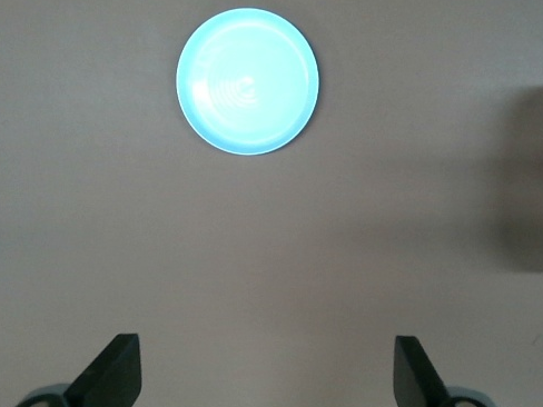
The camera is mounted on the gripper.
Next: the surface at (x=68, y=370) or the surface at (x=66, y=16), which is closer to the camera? The surface at (x=66, y=16) is in front.
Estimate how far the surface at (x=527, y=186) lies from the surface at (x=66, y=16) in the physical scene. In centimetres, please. approx 66.1 cm
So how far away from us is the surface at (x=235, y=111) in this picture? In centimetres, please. Depth: 57.6 cm.
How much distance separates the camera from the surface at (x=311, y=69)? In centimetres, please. 55.1 cm from the camera.
